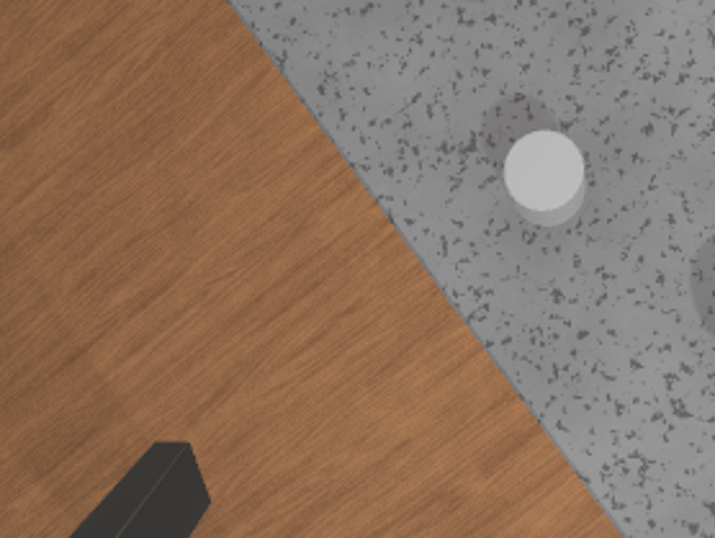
> Out of the cylinder located at (543, 178) and the spot at pixel (333, 436), which is closer in?
the cylinder located at (543, 178)
> Give the depth of the spot at pixel (559, 410) relative to the camera.
25.8 cm
> Any idea how far the spot at pixel (559, 410) is from the cylinder located at (543, 178)?
9.8 cm
> Could you tell me how far apart the spot at pixel (711, 335) and the spot at pixel (333, 436) really are?
80.5 cm
> Is the spot at pixel (711, 335) less than 10 cm from the camera?
no
> What depth does the camera see the spot at pixel (127, 387) at?
113.6 cm
